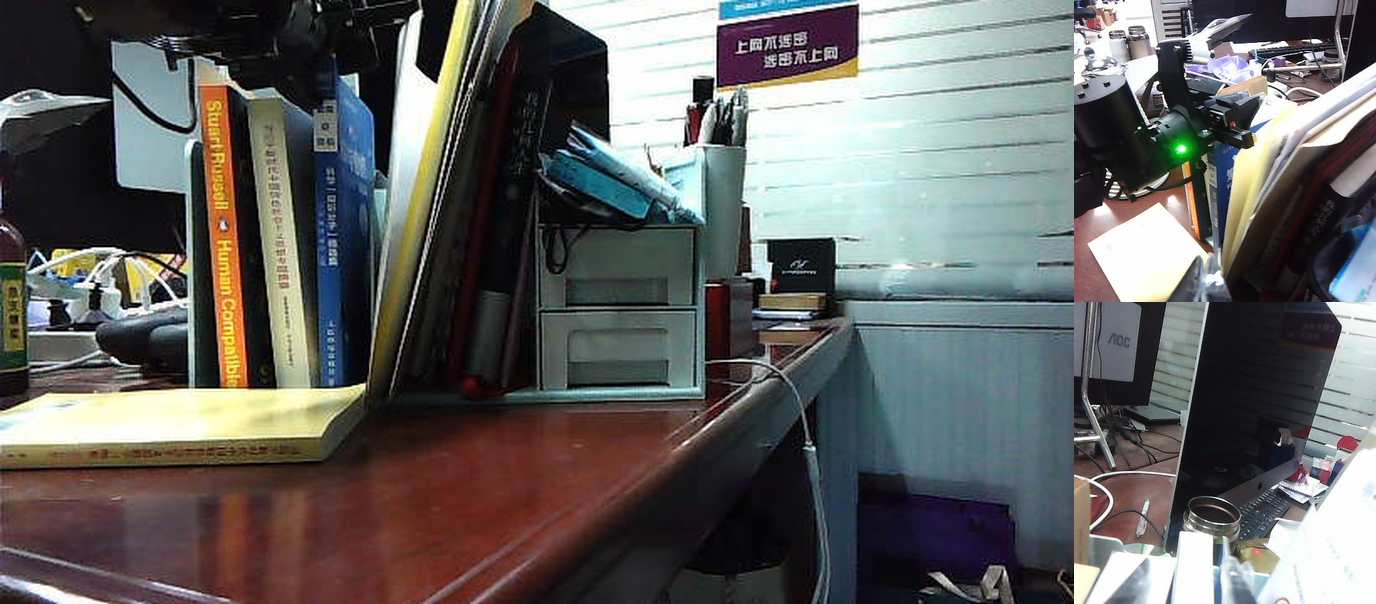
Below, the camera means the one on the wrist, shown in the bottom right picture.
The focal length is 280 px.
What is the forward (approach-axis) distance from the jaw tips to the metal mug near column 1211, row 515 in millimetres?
249

